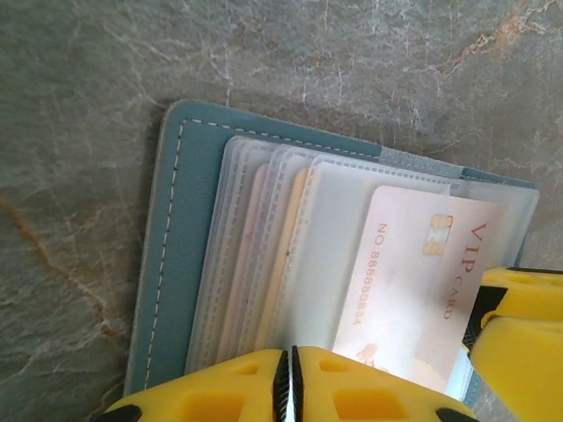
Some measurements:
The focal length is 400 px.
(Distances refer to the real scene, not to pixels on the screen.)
Prompt: Distance from the spot at (466,155) to the spot at (451,107)?
Response: approx. 2.1cm

Prompt: Is the camera more than 23cm away from the spot at (448,202)? (yes/no)
Response: no

Prompt: Which is at less depth: the spot at (322,245) or the spot at (477,301)?
Response: the spot at (322,245)

Prompt: Find the distance between the spot at (451,107) and the camera.
Response: approx. 12.5cm

Prompt: What distance separates the spot at (466,155) from the camera?
Response: approx. 13.7cm

Prompt: Tell me how much more distant the spot at (554,55) is than the spot at (469,26).
Response: approx. 3.5cm

